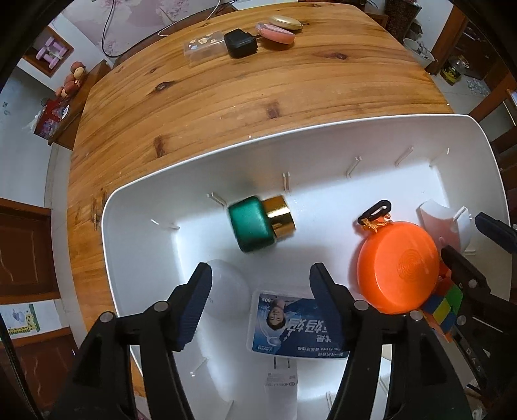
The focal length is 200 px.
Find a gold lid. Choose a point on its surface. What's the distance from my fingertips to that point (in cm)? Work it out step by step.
Where the fingertips would meet: pixel (259, 268), depth ≈ 13.1 cm
Gold lid: pixel (277, 210), depth ≈ 13.8 cm
Forward = object depth - fingertip depth = 13.8 - 13.1 = 0.7 cm
Right of the fingertips ≈ 1.3 cm
Down from the fingertips ≈ -3.9 cm
Distance = sqrt(forward^2 + right^2 + down^2) = sqrt(0.7^2 + 1.3^2 + (-3.9)^2) = 4.2 cm
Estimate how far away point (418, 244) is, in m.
0.114
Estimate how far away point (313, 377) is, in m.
0.145
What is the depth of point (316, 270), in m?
0.104
